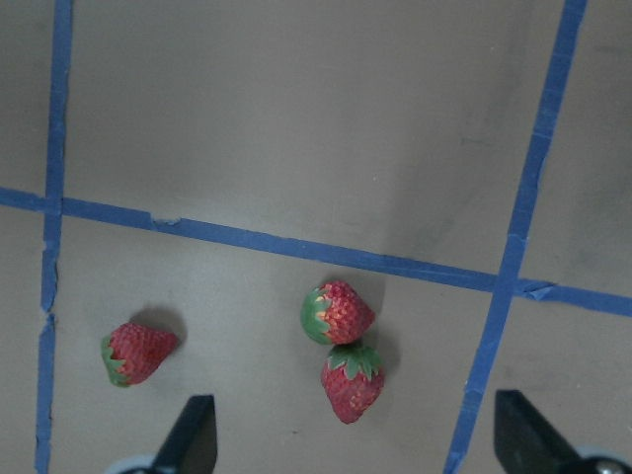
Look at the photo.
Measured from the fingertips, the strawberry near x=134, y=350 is five inches away.
